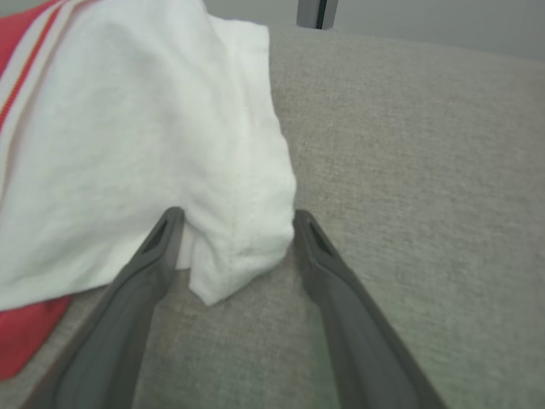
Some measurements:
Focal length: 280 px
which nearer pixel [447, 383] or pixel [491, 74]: pixel [447, 383]
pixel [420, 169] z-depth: 126 millimetres
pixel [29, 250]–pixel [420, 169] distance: 151 millimetres
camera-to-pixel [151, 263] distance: 75 millimetres
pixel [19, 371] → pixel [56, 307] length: 19 millimetres
